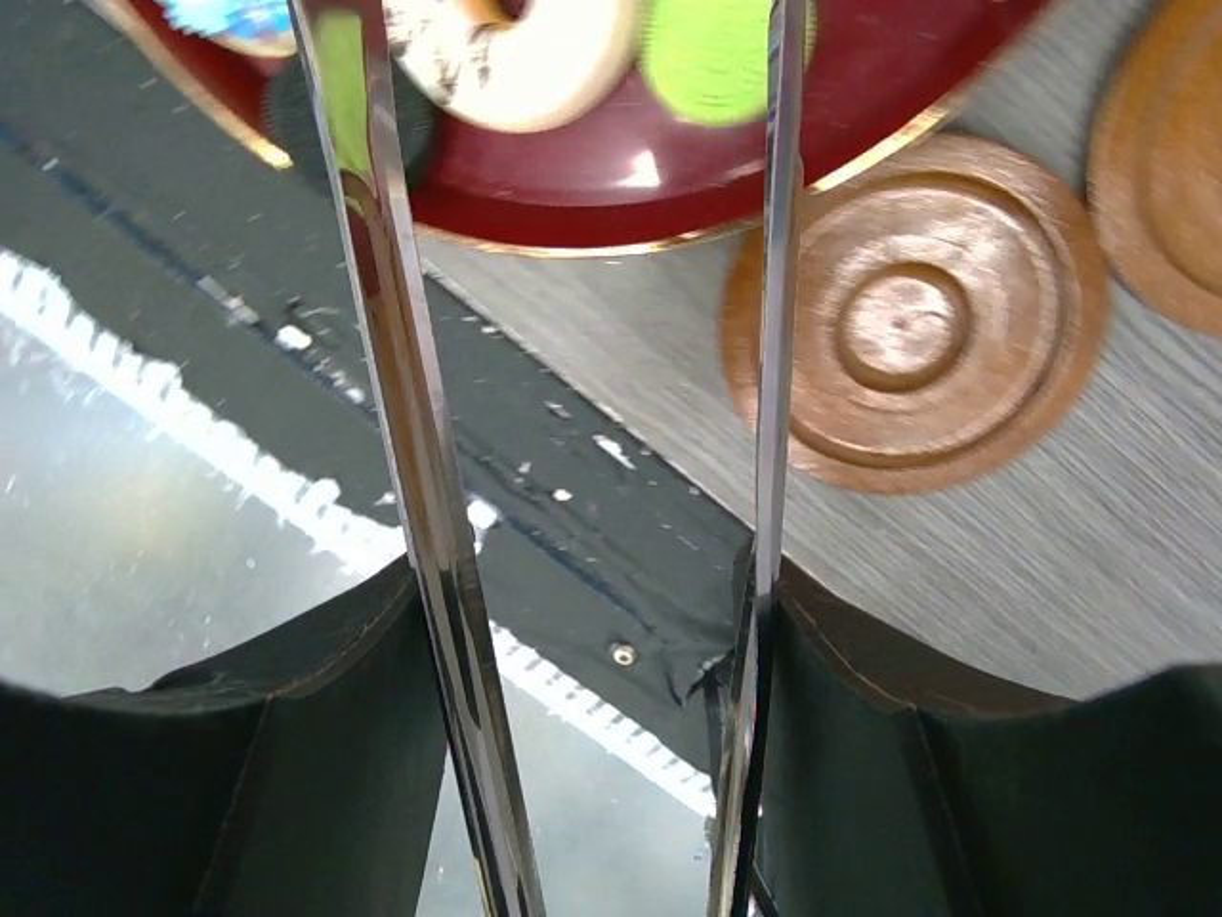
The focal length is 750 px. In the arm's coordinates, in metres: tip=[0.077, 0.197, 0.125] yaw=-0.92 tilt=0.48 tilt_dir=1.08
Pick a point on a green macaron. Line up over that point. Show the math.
Green macaron: pixel (718, 46)
Going straight down, the gripper lands at: (679, 369)
Offset right in the image ~ 0.008 m
Offset up in the image ~ 0.095 m
Image right, in the arm's axes = (cos(yaw), sin(yaw)) = (cos(-0.92), sin(-0.92)) = (0.606, -0.796)
Image up, in the arm's axes = (-sin(yaw), cos(yaw)) = (0.796, 0.606)
Move = offset right * image right + offset up * image up = 0.008 * (0.606, -0.796) + 0.095 * (0.796, 0.606) = (0.080, 0.051) m
Goal = tip + move = (0.077, 0.197) + (0.080, 0.051) = (0.157, 0.248) m
Length of the move = sqrt(0.080**2 + 0.051**2) = 0.095 m
Lined up before the move (within 0.02 m)? 0.095 >= 0.02, so no
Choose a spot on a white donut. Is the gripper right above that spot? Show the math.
White donut: pixel (526, 56)
Going straight down, the gripper lands at: (679, 369)
Offset right in the image ~ -0.037 m
Offset up in the image ~ 0.091 m
Image right, in the arm's axes = (cos(yaw), sin(yaw)) = (cos(-0.92), sin(-0.92)) = (0.606, -0.796)
Image up, in the arm's axes = (-sin(yaw), cos(yaw)) = (0.796, 0.606)
Move = offset right * image right + offset up * image up = -0.037 * (0.606, -0.796) + 0.091 * (0.796, 0.606) = (0.050, 0.085) m
Goal = tip + move = (0.077, 0.197) + (0.050, 0.085) = (0.127, 0.282) m
Length of the move = sqrt(0.050**2 + 0.085**2) = 0.099 m
Lined up (within 0.02 m)? 0.099 >= 0.02, so no
